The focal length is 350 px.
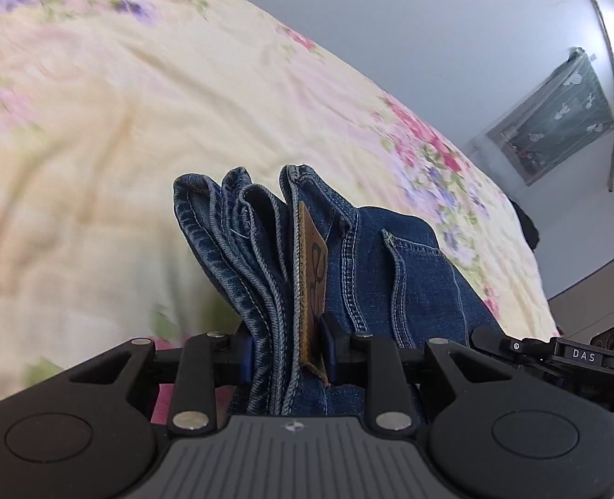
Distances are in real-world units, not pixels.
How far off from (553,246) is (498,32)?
2178 millimetres

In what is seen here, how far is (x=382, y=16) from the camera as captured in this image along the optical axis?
1.464 meters

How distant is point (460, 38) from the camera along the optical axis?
153.6 cm

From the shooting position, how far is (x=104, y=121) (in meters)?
0.236

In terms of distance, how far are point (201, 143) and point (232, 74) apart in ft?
0.504

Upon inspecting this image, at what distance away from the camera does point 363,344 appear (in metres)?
0.102

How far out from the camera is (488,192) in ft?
2.946

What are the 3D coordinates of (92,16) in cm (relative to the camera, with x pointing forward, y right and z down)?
(27.5, -24.9, -27.2)

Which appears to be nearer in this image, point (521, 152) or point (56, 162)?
point (56, 162)

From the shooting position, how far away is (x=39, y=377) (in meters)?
0.133

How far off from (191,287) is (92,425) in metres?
0.183

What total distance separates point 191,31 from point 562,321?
3.347 meters

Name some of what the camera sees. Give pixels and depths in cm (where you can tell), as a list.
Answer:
- curtained window (560, 118)
- flowered bedspread (83, 113): 22.4 cm

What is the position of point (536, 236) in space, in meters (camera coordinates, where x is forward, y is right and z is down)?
(2.294, 1.822, -0.088)

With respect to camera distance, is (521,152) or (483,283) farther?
(521,152)

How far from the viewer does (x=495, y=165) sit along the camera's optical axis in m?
2.308

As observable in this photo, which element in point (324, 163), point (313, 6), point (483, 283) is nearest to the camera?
point (324, 163)

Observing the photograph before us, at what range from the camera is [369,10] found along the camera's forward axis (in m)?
1.440
